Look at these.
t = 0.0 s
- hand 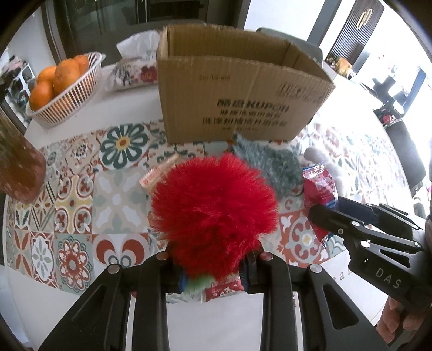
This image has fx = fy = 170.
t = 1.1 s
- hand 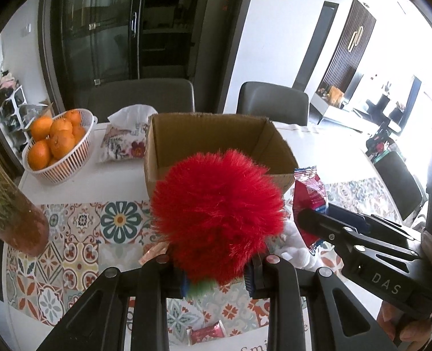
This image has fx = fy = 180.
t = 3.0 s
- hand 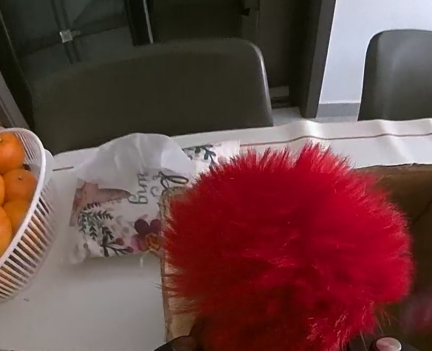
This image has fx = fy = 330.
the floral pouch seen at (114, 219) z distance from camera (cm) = 33.2
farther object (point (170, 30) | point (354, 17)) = point (170, 30)
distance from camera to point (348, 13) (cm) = 109.8
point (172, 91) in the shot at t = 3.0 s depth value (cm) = 45.0
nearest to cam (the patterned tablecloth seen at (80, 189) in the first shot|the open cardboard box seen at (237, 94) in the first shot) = open cardboard box
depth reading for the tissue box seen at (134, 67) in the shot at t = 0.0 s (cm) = 26.0
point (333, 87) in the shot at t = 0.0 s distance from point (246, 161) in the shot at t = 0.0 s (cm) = 16.8
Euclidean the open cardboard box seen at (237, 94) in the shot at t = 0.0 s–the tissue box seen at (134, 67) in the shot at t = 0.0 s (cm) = 26.0
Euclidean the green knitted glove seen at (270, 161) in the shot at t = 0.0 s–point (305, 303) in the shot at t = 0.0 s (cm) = 20.8
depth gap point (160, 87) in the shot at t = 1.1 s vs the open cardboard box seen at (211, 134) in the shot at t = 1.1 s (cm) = 14.0
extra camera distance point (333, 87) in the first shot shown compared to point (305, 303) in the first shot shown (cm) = 10.3
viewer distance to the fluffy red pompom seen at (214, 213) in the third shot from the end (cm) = 6.6
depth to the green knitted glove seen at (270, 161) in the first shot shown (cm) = 23.6
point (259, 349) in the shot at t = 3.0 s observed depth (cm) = 6.3
